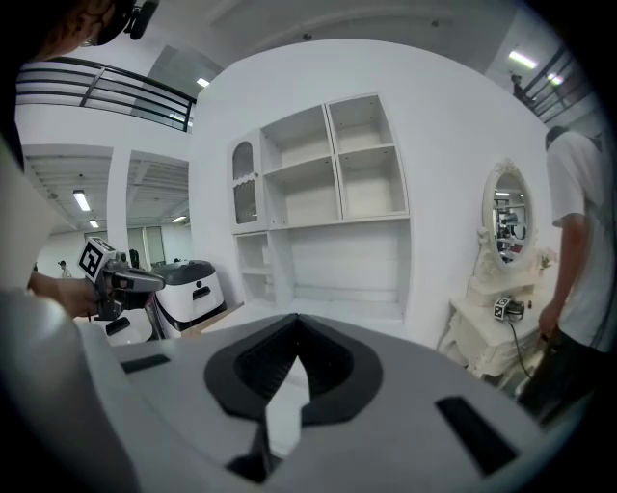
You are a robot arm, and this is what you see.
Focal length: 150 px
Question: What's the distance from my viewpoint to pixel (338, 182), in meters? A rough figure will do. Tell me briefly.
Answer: It's about 0.61 meters away.

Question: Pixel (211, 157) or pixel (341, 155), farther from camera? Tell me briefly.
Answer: Pixel (211, 157) is more distant.

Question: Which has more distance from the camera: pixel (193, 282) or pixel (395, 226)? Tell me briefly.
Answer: Probably pixel (193, 282).

